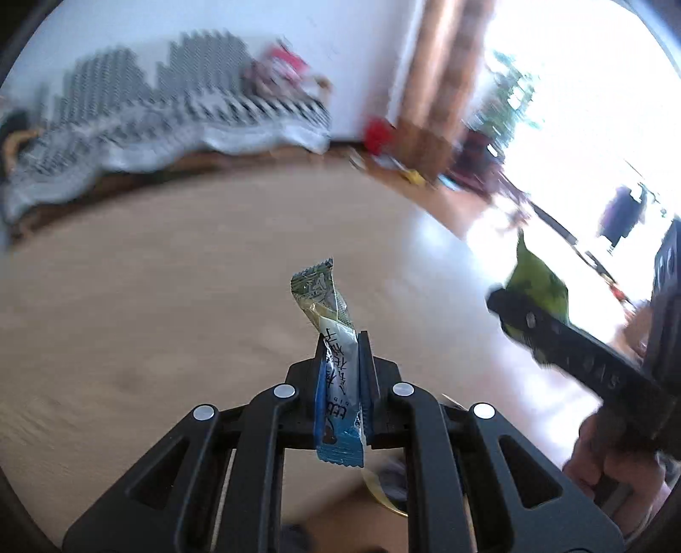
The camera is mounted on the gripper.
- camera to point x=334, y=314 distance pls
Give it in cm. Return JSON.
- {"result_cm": 11.2}
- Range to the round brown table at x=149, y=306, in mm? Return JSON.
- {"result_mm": 226}
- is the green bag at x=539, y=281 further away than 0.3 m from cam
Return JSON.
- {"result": false}
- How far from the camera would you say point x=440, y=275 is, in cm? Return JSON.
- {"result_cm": 37.5}
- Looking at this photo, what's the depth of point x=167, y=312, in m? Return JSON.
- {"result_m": 0.229}
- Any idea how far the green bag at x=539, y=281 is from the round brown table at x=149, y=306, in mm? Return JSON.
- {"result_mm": 343}
